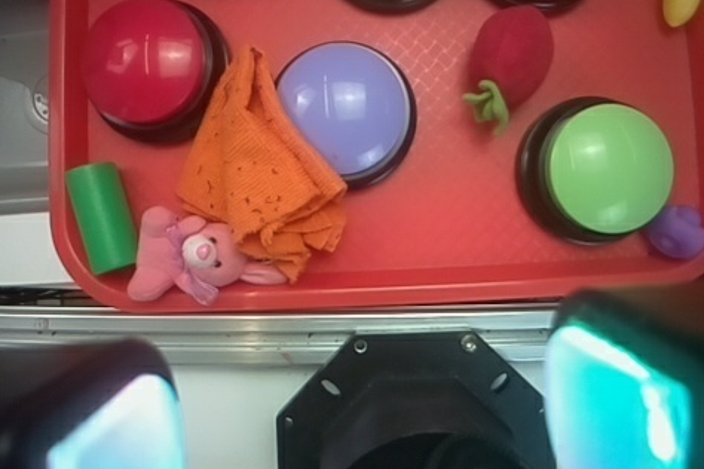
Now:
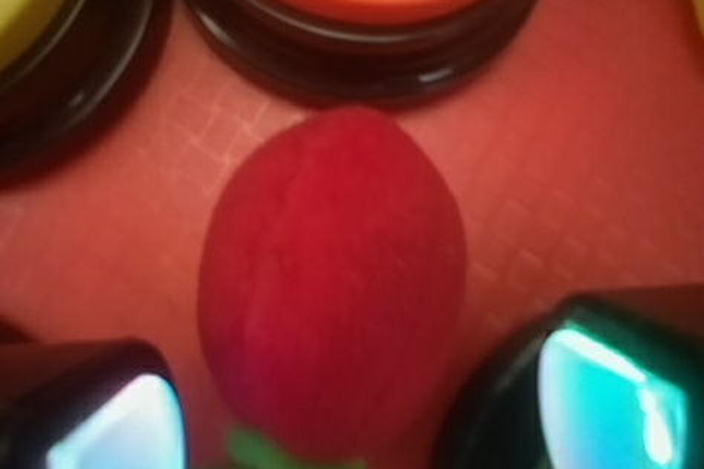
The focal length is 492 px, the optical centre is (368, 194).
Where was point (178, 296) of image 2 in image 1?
[443, 63]
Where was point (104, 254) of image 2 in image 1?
[421, 44]
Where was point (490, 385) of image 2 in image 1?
[548, 114]
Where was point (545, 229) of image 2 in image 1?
[580, 71]
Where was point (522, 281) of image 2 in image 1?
[566, 88]
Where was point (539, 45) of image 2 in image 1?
[593, 2]
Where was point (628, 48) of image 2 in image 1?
[631, 10]
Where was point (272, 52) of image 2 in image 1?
out of view
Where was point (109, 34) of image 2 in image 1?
out of view
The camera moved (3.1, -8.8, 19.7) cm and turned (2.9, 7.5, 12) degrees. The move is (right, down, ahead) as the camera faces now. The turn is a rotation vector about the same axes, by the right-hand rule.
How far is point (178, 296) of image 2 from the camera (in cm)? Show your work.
Match in image 1: (443, 63)
Lens distortion: small
With the camera's turn undone = (443, 63) rotated by (-2.9, -7.5, -12) degrees = (352, 84)
Disparity in y = 84 − 296 = -212 px
Pixels from centre = 84 − 194 = -110 px
Depth = (focal length × move down − pixels from centre × move ahead) ÷ disparity = (492 × (-8.8) − (-110) × 19.7) ÷ (-212) = (-4329.6 − (-2167)) ÷ (-212) = -2162.6 ÷ (-212) = 10.2 cm
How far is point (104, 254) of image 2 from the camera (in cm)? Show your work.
Match in image 1: (421, 44)
Lens distortion: small
With the camera's turn undone = (421, 44) rotated by (-2.9, -7.5, -12) degrees = (327, 70)
Disparity in x = 327 − 104 = 223 px
Pixels from centre = 327 − 368 = -41 px
Depth = (focal length × move right − pixels from centre × move ahead) ÷ disparity = (492 × 3.1 − (-41) × 19.7) ÷ 223 = (1525.2 − (-807.7)) ÷ 223 = 2332.9 ÷ 223 = 10.5 cm
